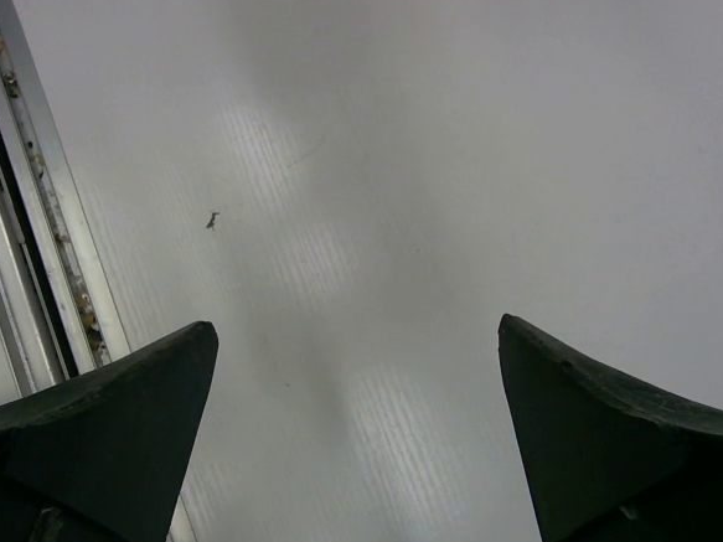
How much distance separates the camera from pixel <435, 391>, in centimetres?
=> 31.2
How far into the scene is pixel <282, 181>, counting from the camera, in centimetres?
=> 32.6
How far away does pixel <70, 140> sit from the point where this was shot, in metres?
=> 0.310
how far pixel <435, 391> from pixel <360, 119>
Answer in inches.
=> 7.6
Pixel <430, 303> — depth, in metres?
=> 0.324
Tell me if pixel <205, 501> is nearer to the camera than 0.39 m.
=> yes
